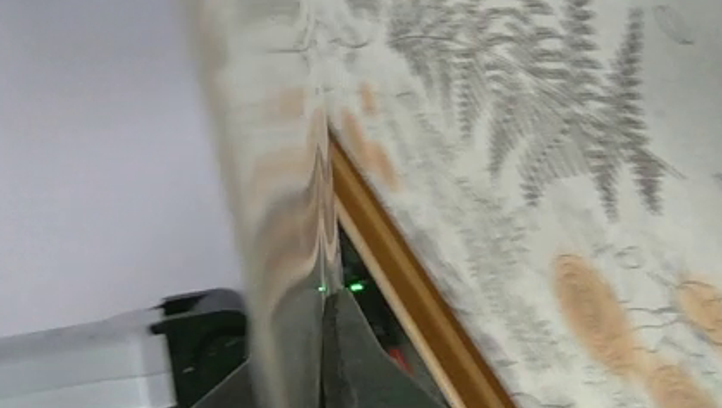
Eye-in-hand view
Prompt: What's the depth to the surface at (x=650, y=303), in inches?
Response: roughly 7.7 inches

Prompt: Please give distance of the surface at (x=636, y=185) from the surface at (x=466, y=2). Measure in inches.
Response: roughly 3.1 inches

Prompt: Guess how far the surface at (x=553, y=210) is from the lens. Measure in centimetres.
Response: roughly 22.6 centimetres

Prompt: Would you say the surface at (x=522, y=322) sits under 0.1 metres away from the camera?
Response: no

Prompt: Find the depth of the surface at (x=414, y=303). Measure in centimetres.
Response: roughly 39.0 centimetres

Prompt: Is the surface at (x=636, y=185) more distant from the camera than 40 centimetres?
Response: no

